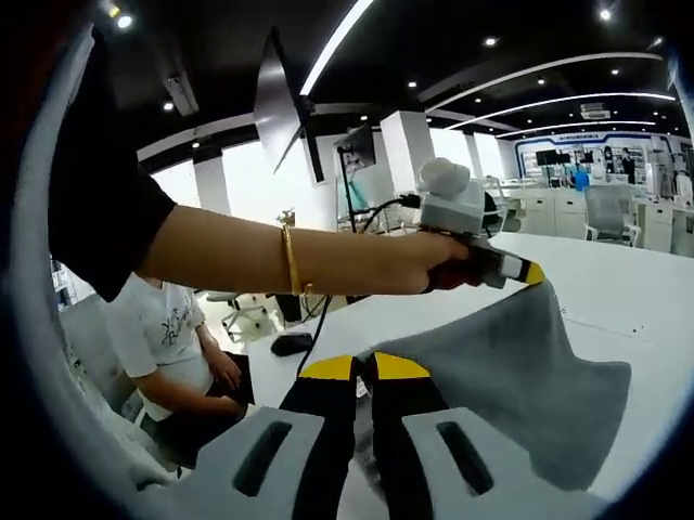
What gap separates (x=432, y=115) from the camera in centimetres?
454.5

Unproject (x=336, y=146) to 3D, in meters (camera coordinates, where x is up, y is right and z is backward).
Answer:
(0.995, -0.203, -1.971)

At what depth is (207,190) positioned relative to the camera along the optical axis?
12.659 ft

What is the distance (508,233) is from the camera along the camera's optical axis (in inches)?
38.17

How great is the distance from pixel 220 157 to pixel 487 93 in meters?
5.96

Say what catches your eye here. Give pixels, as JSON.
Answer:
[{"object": "towel", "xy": [522, 367]}]

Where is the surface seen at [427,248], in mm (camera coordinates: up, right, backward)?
(4, 62, -199)

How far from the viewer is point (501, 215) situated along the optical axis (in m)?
2.29

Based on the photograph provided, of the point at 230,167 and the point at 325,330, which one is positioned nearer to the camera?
the point at 325,330

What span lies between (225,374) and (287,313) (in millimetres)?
1558

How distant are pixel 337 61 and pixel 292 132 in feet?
10.54

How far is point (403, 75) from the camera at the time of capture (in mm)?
3117

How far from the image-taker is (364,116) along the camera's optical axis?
450.5cm

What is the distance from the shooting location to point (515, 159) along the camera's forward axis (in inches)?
215.04

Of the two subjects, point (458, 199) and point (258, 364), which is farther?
point (258, 364)

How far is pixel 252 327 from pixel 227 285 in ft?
8.16

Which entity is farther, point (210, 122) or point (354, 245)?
point (210, 122)

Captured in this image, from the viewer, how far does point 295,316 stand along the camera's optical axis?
213.0 cm
